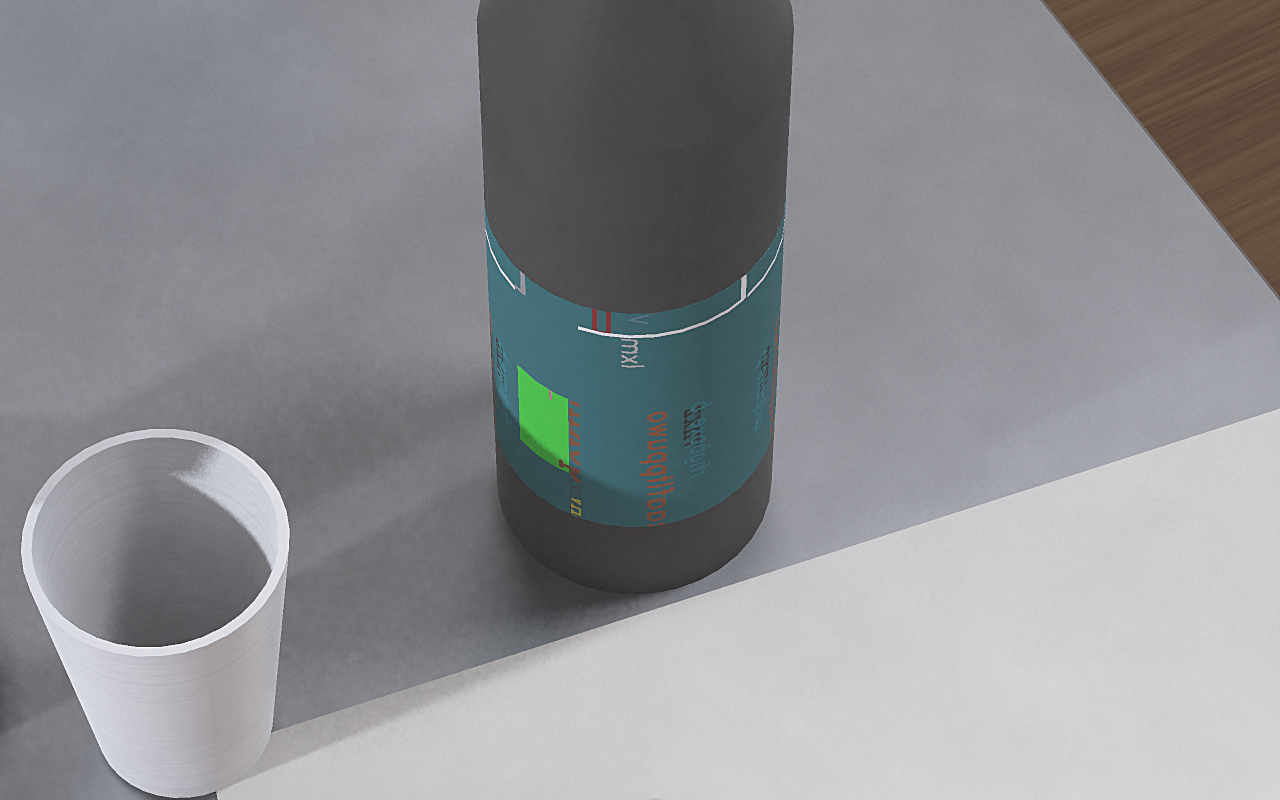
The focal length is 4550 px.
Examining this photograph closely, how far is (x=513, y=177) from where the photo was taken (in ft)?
4.182

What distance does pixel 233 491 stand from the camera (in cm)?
134.4

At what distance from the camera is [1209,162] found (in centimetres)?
242.6

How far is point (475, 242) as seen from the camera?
1506 mm

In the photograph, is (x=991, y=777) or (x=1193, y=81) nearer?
(x=991, y=777)

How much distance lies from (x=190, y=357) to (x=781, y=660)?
222 millimetres

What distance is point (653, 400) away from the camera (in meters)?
1.340

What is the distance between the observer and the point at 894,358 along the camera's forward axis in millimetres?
1481

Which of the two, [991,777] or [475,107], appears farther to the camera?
[475,107]

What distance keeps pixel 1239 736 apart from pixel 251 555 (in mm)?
309

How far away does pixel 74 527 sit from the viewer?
1.346 metres

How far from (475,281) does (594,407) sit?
16.3 centimetres

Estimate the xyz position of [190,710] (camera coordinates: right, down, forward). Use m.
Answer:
(-0.131, 0.091, 1.331)

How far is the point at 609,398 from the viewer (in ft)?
4.395

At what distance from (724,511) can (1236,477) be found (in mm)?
170

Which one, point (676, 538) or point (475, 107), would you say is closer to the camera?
point (676, 538)

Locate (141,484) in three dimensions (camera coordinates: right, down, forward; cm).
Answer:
(-14.8, 2.5, 135.1)

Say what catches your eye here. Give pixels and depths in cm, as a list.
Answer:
- cup (161, 581): 138.7 cm
